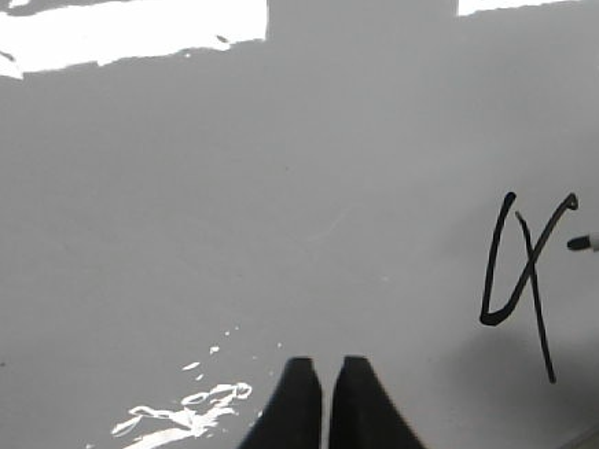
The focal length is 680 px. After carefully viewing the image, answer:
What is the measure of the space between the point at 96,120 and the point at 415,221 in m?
0.134

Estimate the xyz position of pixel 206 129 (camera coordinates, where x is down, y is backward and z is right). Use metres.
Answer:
(-0.035, -0.253, -0.034)

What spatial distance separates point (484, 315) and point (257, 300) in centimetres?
10.6

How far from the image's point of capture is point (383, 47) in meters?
0.300

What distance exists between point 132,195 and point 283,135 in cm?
6.5

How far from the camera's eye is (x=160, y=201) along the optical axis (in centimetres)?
24.0

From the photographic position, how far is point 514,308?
300 mm

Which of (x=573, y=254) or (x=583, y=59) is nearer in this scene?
(x=573, y=254)

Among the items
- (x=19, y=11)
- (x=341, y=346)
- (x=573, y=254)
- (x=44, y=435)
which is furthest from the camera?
(x=573, y=254)

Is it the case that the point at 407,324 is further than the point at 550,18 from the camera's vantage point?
No

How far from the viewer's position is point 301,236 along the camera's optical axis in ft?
0.855

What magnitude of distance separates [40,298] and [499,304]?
0.615 ft

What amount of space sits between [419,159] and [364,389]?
208 millimetres

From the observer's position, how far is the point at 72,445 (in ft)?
0.691

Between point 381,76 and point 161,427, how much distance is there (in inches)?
6.69

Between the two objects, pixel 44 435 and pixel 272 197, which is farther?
pixel 272 197

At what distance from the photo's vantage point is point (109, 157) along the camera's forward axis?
235mm

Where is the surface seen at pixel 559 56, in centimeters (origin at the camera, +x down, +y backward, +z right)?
(-8.9, -35.3, 13.8)

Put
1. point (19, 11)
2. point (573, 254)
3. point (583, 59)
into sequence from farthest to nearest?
point (583, 59) > point (573, 254) > point (19, 11)

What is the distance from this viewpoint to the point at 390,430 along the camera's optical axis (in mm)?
88

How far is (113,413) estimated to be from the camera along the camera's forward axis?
8.57 inches

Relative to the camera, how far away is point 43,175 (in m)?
0.224

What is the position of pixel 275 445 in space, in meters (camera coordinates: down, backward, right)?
(0.027, -0.084, -0.003)
